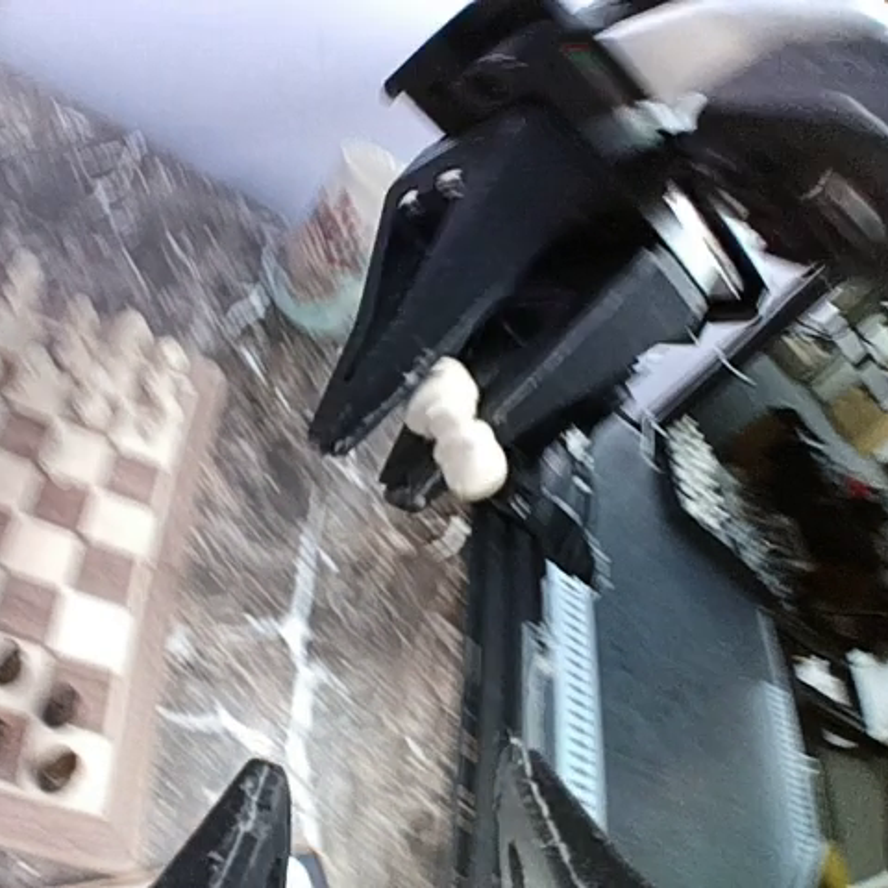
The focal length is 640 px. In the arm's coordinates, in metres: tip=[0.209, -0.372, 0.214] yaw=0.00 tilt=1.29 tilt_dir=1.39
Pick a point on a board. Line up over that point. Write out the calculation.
Board: pixel (2, 463)
Spot straight below the gripper: (139, 880)
Offset right in the picture ~ -0.112 m
Offset up in the picture ~ 0.160 m
Picture right, in the arm's axes = (cos(yaw), sin(yaw)) = (cos(0.00), sin(0.00)) = (1.000, 0.000)
Picture up, in the arm's axes = (-sin(yaw), cos(yaw)) = (0.000, 1.000)
Move = offset right * picture right + offset up * picture up = -0.112 * (1.000, 0.000) + 0.160 * (0.000, 1.000) = (-0.112, 0.160) m
Goal = tip + move = (0.209, -0.372) + (-0.112, 0.160) = (0.097, -0.212) m
Length of the move = sqrt((-0.112)**2 + 0.160**2) = 0.195 m
Lined up before moving (within 0.02 m)? 0.195 >= 0.02, so no
